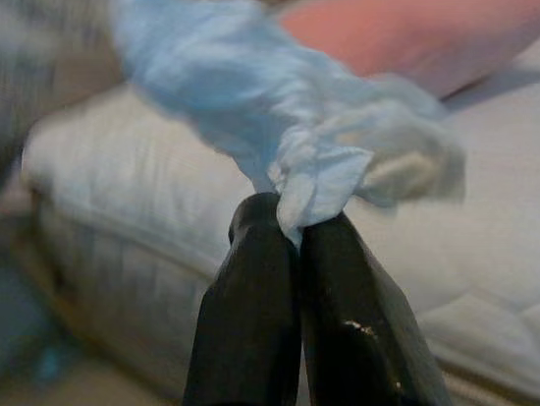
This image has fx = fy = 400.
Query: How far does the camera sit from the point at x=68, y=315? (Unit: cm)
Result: ~92.5 centimeters
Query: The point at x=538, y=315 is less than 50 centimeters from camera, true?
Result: yes
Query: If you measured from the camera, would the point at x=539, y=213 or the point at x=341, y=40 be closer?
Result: the point at x=539, y=213
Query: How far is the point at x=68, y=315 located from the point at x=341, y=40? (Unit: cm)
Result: ~85.4 centimeters
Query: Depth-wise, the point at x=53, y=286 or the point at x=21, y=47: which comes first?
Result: the point at x=21, y=47
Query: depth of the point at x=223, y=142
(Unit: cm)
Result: ~11.7 centimeters
